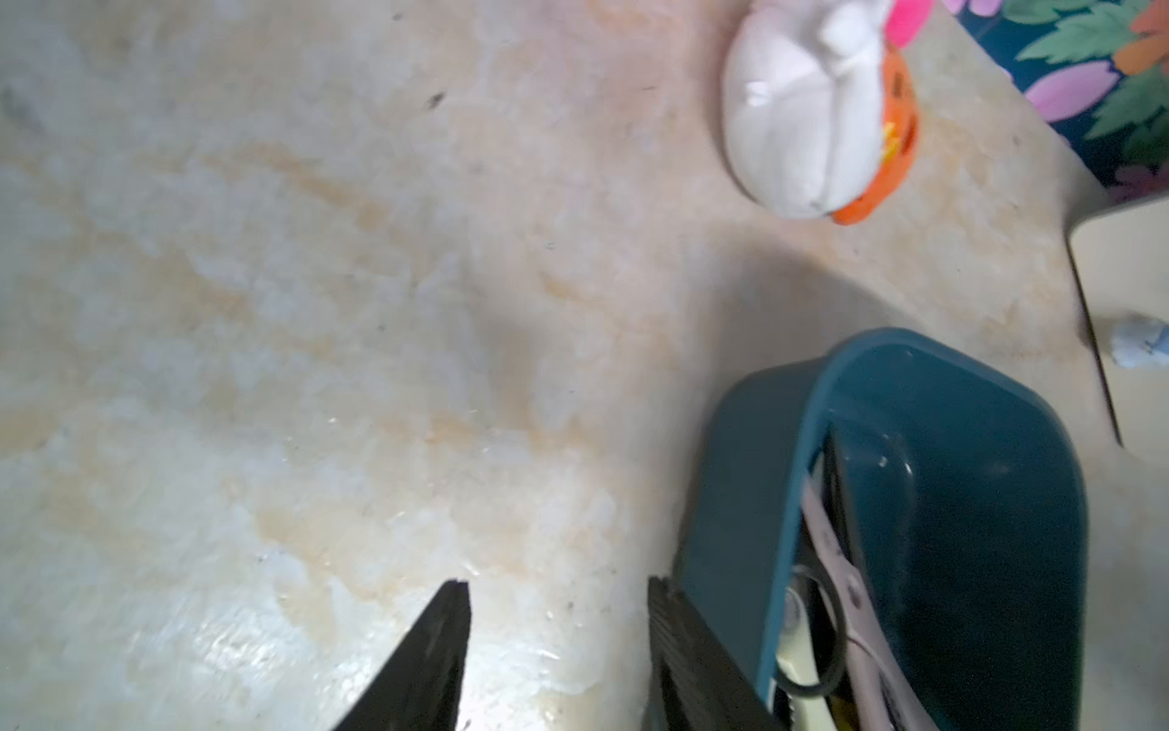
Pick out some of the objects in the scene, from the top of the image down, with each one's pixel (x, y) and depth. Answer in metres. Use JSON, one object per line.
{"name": "white plush toy", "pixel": [803, 91], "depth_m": 0.160}
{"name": "blue plastic bin", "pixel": [967, 487], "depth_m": 0.204}

